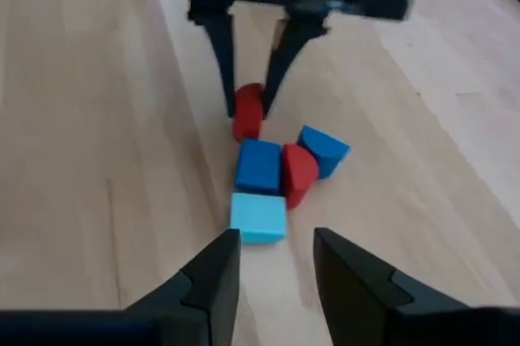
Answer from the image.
How far apart are the fingertips and the blue block seen at [258, 211] in centimeters?
Answer: 10.7 cm.
How far apart are the fingertips and the red block seen at [299, 161] in centimeters?
Answer: 12.7 cm.
